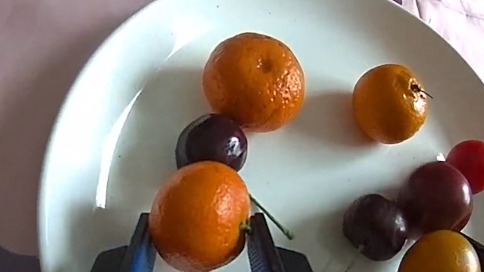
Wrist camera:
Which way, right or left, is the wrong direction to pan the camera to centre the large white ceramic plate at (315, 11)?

left

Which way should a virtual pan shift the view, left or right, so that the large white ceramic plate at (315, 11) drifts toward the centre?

right

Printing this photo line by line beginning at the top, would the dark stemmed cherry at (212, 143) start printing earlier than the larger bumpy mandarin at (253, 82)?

no

